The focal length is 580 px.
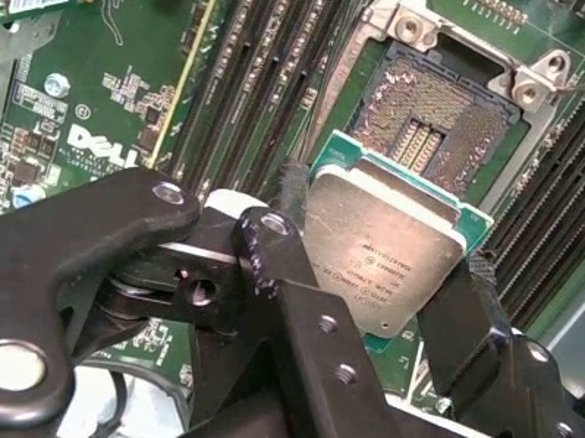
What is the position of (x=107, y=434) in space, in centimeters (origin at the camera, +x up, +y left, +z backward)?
(-10.5, 9.0, -28.1)

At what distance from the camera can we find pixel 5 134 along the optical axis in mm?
217

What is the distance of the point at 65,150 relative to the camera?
0.218 meters

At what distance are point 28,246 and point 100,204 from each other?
1.8cm

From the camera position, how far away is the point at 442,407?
25.6 centimetres

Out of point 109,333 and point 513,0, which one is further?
point 513,0

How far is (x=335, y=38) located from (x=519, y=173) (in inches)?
3.26

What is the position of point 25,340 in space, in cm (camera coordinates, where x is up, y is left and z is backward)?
(-1.4, 3.0, -6.6)

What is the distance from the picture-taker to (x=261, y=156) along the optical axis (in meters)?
0.212

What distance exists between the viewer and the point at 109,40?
7.93 inches

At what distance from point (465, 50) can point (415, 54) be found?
0.017 metres

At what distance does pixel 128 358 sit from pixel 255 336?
17.8 cm

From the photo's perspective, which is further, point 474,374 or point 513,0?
point 513,0

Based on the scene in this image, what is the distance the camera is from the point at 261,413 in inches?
2.97

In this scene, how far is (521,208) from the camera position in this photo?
212 millimetres

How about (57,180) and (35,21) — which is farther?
(57,180)

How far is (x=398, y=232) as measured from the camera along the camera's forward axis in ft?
0.455

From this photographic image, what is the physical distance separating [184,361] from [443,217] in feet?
0.511

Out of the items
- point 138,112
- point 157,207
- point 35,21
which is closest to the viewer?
point 157,207

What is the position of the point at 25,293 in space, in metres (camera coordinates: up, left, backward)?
(-0.009, 0.032, -0.073)

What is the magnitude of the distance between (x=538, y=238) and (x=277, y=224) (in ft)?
0.458

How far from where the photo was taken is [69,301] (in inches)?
3.29

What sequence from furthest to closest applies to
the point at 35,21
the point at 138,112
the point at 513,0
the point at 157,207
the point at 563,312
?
the point at 563,312 > the point at 138,112 > the point at 513,0 > the point at 35,21 > the point at 157,207
